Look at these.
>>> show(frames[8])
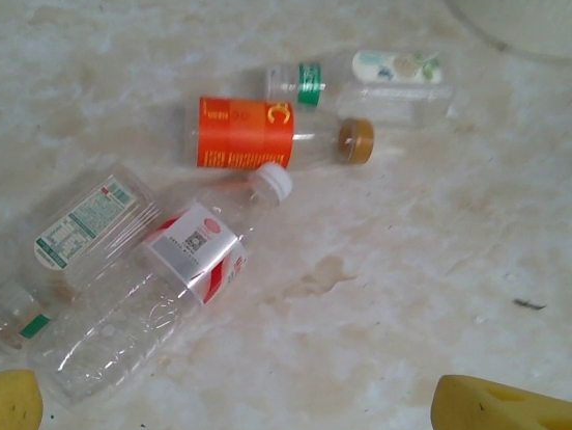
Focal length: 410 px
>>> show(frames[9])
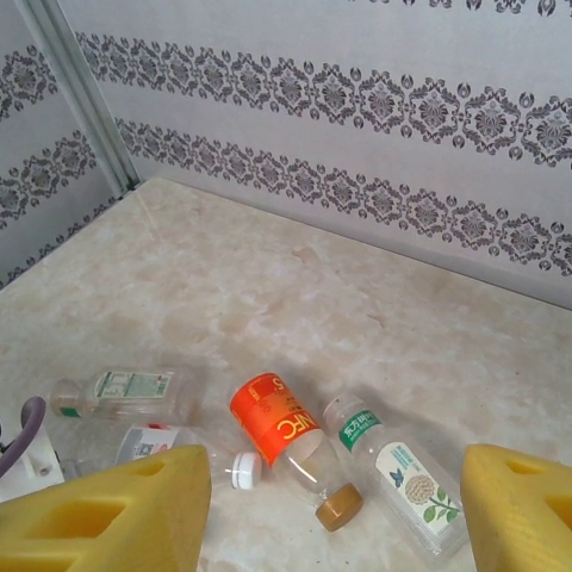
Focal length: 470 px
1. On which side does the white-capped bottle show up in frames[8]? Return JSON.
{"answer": "left"}
